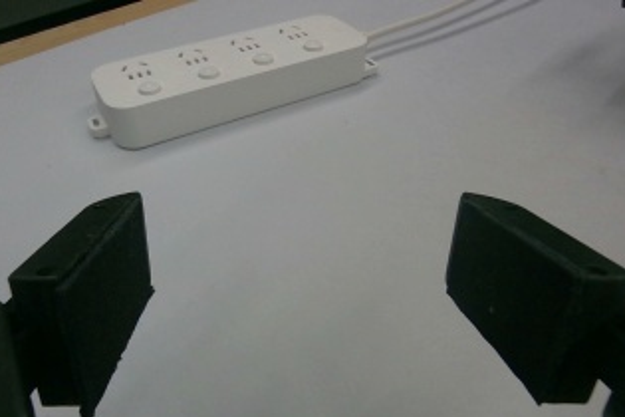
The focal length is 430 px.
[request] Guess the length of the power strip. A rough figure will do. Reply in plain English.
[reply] That's around 20 cm.
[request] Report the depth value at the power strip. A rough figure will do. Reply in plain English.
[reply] The depth is 28 cm.
